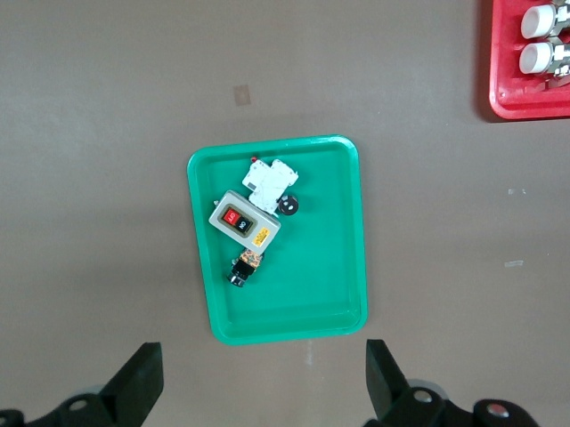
- Say the depth of the spot at (373, 94).
- 538 millimeters
- The spot at (424, 221) — depth?
- 578 millimeters
- I need to know if the spot at (158, 238) is closer than 1000 millimeters to the camera.
- Yes
- Give me the depth of the spot at (75, 252).
- 580 millimeters
- What's the distance to the spot at (198, 128) from the camera position?
- 544 millimeters
